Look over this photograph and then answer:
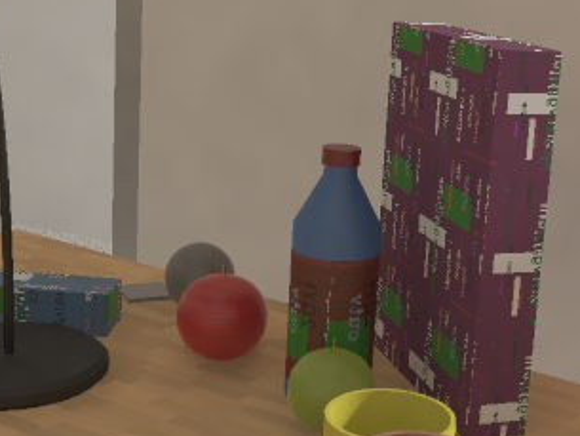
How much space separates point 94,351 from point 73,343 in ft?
0.081

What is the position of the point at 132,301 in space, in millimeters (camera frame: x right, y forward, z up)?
(-151, 1105, -80)

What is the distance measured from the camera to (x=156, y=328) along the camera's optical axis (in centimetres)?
104.0

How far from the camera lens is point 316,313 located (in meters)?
0.862

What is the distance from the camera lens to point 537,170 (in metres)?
0.788

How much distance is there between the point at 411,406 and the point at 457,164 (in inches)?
7.87

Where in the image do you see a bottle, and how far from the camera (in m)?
[333,263], 0.849 m

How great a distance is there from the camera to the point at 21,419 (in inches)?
33.26

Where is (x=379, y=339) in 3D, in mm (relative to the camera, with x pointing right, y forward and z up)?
(80, 1002, -108)

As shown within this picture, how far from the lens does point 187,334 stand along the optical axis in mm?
946

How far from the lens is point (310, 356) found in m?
0.829

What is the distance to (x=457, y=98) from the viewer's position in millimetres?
827

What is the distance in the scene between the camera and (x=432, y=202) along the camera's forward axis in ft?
2.879
